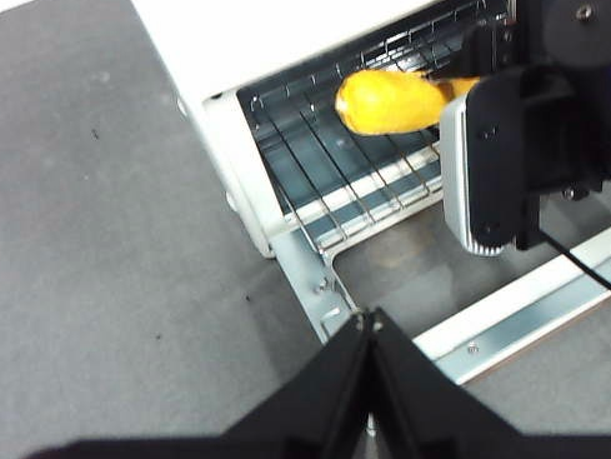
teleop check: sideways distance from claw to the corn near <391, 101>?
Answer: right: 0.011 m
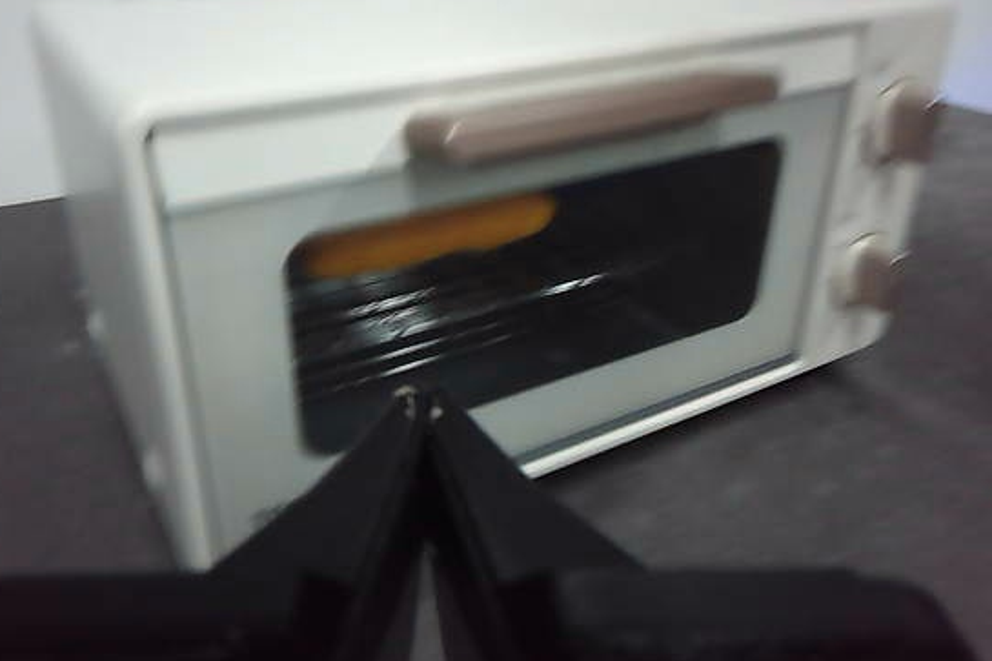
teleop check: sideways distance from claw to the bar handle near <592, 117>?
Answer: right: 0.050 m
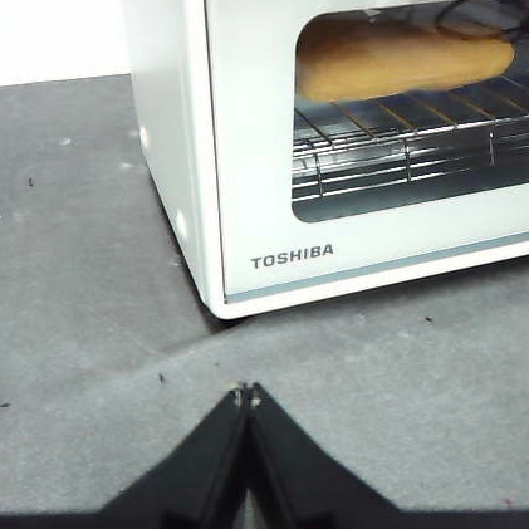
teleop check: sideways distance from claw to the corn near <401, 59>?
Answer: right: 0.084 m
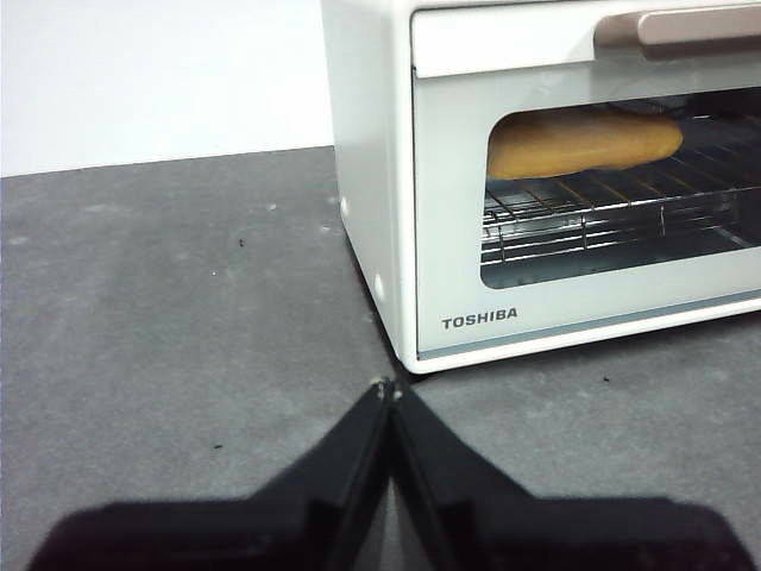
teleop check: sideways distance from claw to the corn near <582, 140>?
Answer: right: 0.117 m
